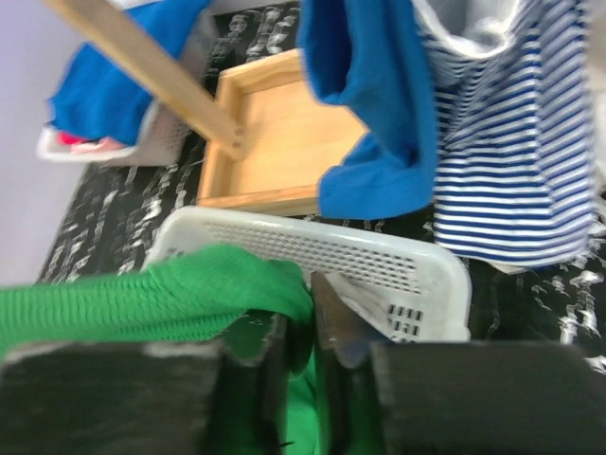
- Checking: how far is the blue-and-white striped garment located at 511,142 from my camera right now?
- approximately 0.31 m
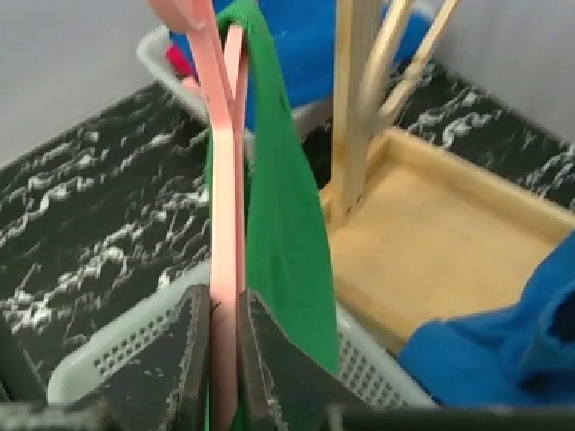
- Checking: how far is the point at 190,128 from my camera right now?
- approximately 0.86 m
